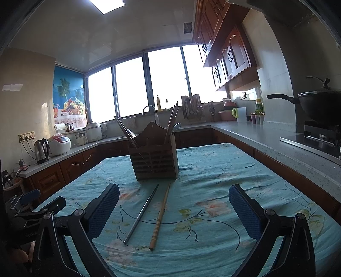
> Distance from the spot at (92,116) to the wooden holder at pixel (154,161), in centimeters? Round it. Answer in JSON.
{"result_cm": 246}
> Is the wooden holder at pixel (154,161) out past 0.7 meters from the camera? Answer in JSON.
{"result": false}
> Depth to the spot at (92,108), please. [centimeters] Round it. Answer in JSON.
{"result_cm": 218}
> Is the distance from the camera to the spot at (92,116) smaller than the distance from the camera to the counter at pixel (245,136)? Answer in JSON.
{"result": false}
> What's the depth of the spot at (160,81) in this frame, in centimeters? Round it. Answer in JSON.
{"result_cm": 201}
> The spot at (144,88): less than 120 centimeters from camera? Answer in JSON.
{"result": false}
